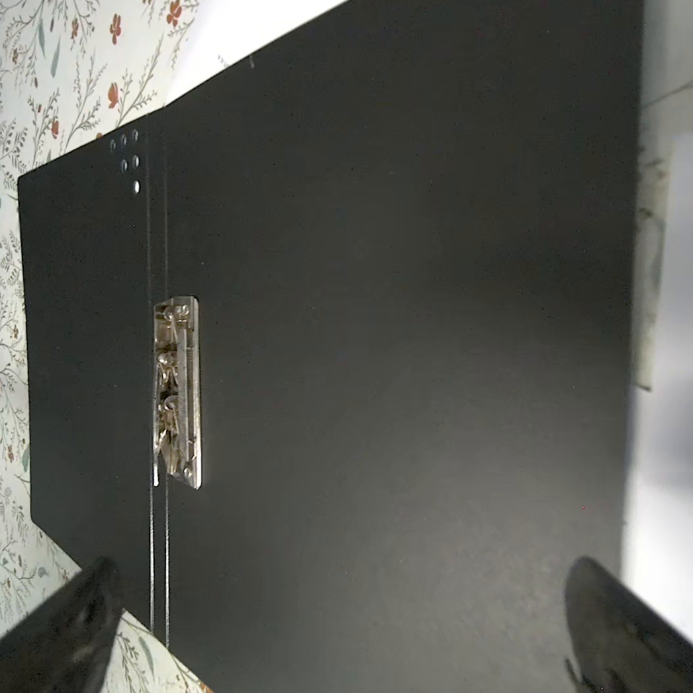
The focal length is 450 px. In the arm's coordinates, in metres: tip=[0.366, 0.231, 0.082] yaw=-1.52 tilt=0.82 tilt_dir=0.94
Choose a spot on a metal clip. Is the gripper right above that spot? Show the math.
Metal clip: pixel (177, 404)
Going straight down, the gripper lands at: (476, 493)
Gap right in the image ~ -0.179 m
Gap up in the image ~ 0.012 m
Image right, in the arm's axes = (cos(yaw), sin(yaw)) = (cos(-1.52), sin(-1.52)) = (0.051, -0.999)
Image up, in the arm's axes = (-sin(yaw), cos(yaw)) = (0.999, 0.051)
Move = gap right * image right + gap up * image up = -0.179 * (0.051, -0.999) + 0.012 * (0.999, 0.051) = (0.003, 0.179) m
New position = tip + move = (0.366, 0.231) + (0.003, 0.179) = (0.369, 0.410) m
Length of the move = sqrt(0.003**2 + 0.179**2) = 0.179 m
Lined up (within 0.02 m)? 0.179 >= 0.02, so no
